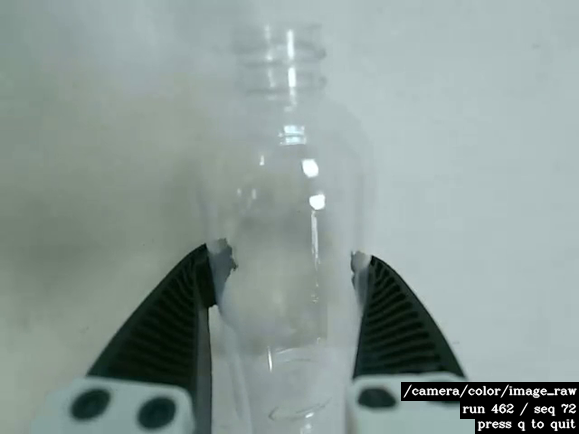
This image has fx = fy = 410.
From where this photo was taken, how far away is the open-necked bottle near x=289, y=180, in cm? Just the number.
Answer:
13.1
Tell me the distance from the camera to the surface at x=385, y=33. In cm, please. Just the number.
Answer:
12.2
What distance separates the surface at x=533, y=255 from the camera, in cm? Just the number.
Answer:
15.5
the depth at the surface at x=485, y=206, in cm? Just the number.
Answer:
14.6
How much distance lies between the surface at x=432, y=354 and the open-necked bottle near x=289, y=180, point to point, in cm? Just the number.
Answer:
6.8
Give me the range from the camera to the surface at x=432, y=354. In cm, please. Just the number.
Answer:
8.8
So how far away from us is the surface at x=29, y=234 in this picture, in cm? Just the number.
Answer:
12.3
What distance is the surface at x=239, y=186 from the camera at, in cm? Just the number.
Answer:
13.0
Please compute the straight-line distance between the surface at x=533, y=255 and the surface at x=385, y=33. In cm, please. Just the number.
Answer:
10.0
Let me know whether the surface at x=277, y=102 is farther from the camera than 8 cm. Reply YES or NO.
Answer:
YES
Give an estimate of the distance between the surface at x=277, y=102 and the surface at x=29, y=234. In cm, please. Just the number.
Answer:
8.5
